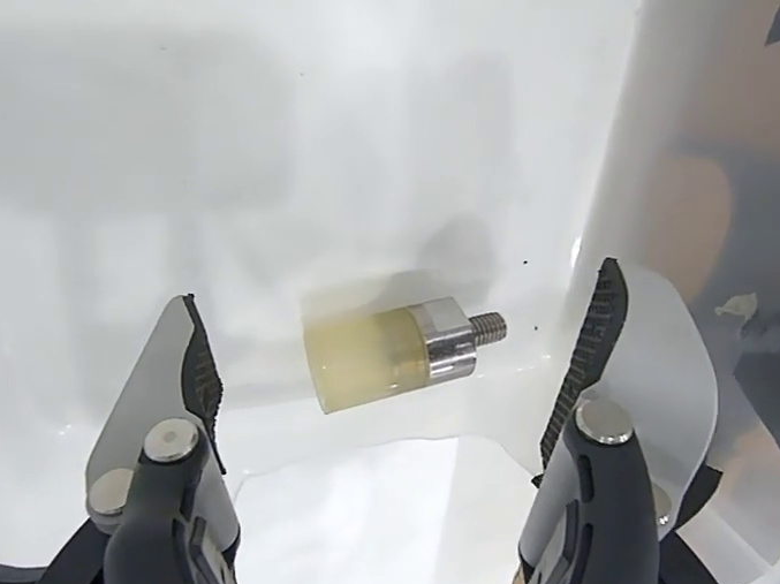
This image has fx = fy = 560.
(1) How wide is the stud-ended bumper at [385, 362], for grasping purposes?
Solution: 1.0in
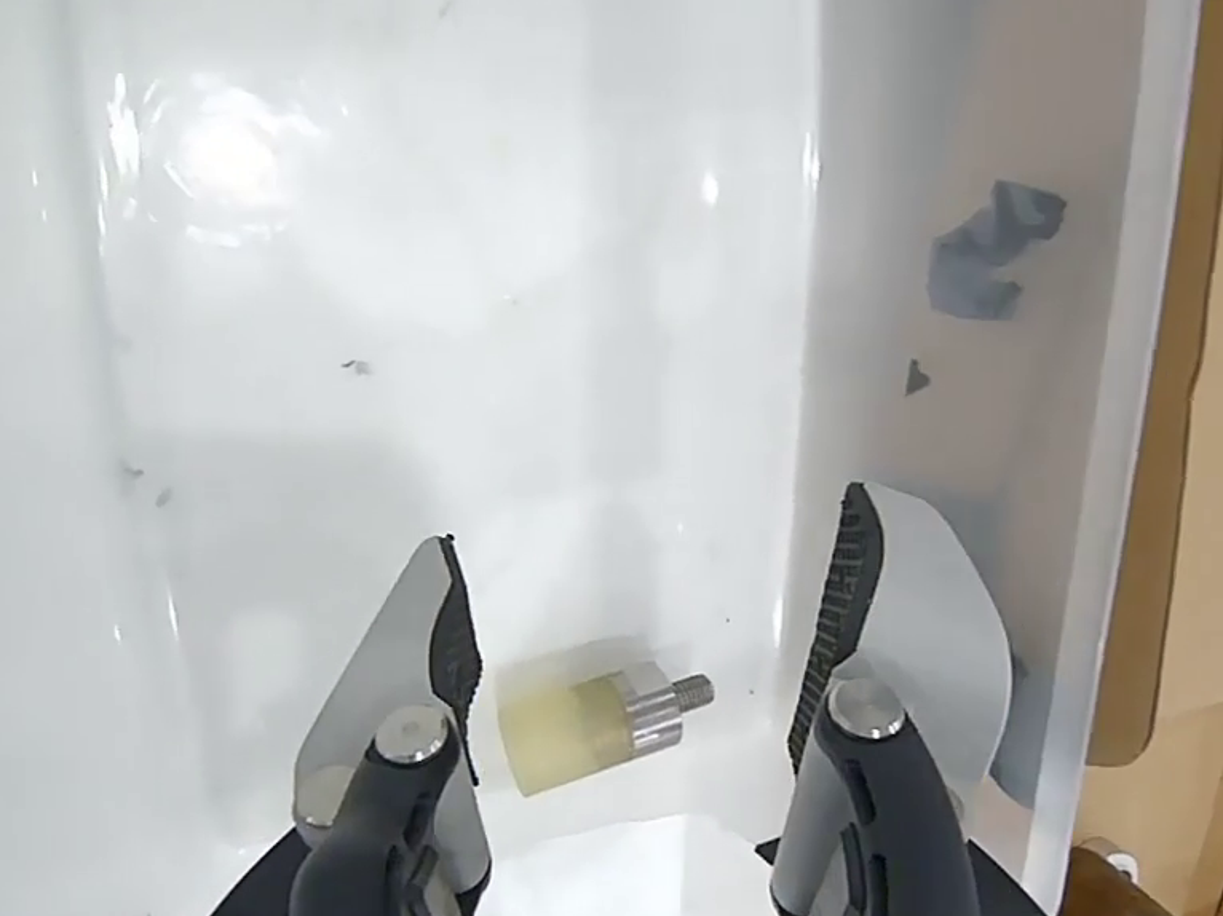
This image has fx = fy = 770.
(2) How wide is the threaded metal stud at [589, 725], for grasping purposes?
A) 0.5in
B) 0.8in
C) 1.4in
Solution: C)
